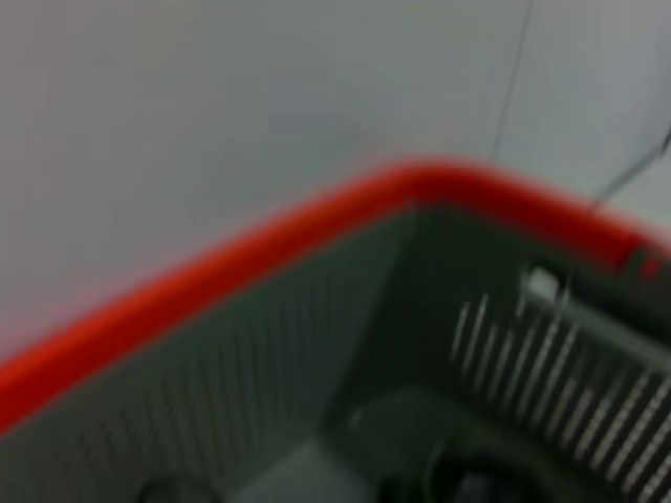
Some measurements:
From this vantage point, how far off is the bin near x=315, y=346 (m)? 0.367 m
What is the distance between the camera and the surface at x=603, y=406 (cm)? 35.1 cm
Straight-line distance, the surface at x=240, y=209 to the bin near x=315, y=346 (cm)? 11.9 cm
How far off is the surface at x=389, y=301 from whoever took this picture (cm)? 39.5 cm
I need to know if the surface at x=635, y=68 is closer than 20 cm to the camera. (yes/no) no
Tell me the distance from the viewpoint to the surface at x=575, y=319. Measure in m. 0.340 m
